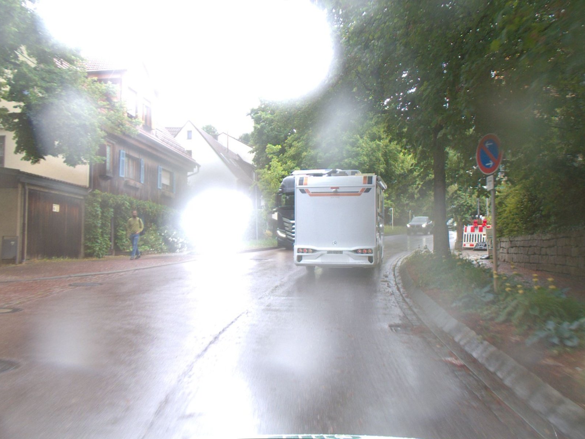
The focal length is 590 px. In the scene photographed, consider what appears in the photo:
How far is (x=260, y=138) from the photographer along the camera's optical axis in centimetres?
4848

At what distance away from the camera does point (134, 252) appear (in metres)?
23.0

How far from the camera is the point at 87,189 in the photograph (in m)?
23.4

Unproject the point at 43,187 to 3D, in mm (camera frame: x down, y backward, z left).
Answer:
(-1049, -20346, 8631)

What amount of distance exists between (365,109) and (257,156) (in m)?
37.7

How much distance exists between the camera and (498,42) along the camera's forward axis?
17.1ft

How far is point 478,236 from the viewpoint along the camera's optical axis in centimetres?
2646

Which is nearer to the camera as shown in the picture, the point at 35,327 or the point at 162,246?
the point at 35,327

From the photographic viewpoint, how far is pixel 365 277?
15314 mm

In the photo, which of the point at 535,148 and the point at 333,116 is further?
the point at 333,116

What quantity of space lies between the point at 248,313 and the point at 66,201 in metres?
14.6

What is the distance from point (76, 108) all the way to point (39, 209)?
205 inches

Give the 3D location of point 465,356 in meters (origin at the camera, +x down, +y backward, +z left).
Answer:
(1.48, -6.71, -1.96)

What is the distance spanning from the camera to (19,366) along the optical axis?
6.16 m

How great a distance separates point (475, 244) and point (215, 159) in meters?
26.5

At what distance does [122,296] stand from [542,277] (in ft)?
25.9

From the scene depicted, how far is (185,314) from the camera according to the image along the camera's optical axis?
950 centimetres

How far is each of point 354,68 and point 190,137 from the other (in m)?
40.9

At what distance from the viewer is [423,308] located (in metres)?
10.2

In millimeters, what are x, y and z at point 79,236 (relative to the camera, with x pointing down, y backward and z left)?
(621, -22817, 8271)

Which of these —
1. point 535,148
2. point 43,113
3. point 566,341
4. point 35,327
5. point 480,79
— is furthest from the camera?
point 43,113

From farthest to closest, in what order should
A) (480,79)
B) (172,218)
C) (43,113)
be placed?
(172,218) > (43,113) > (480,79)

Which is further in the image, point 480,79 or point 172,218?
point 172,218
